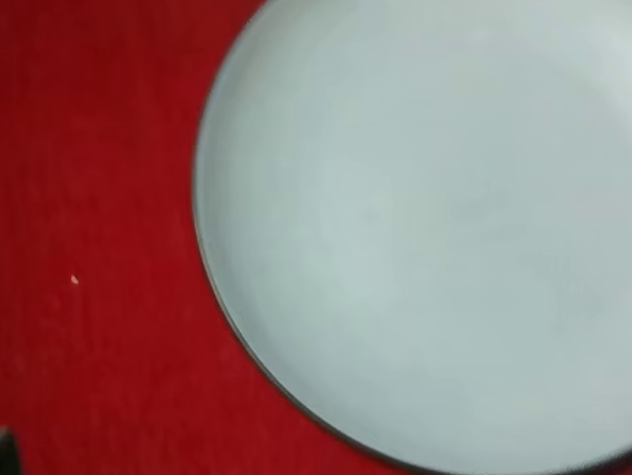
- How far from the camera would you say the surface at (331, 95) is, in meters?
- 0.356 meters
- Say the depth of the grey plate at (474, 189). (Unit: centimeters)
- 34.9 centimeters
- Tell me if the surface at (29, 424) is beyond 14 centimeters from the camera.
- yep
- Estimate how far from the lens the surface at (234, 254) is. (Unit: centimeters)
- 33.1 centimeters
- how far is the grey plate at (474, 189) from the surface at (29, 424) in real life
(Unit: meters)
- 0.190 meters
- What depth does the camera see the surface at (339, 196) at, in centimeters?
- 34.6 centimeters
